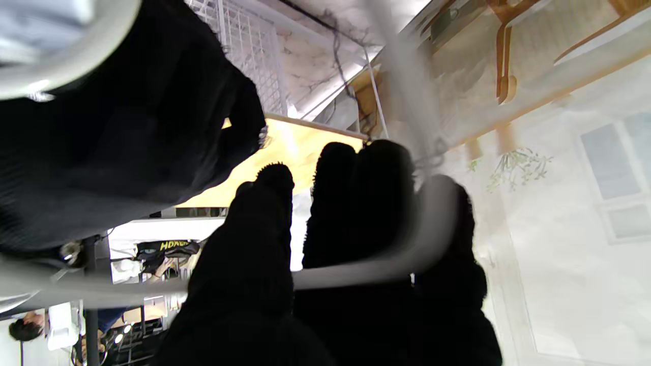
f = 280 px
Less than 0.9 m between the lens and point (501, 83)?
yes

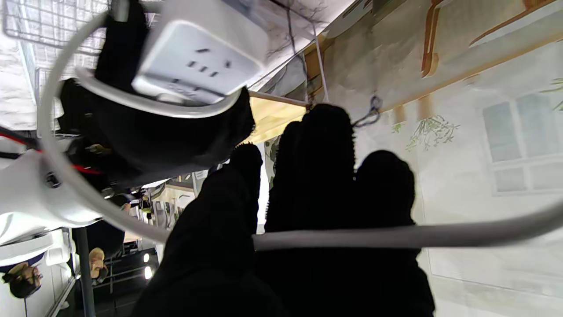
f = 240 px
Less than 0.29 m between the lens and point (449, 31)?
no

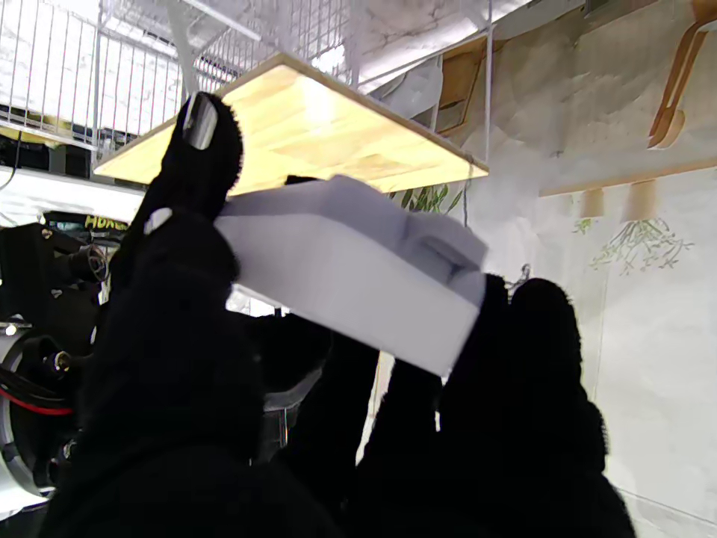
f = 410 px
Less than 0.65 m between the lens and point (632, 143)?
yes

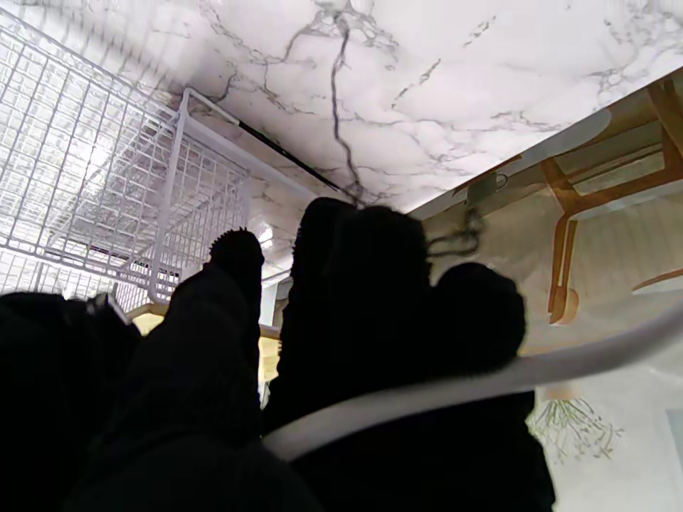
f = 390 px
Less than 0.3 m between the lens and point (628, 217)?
no

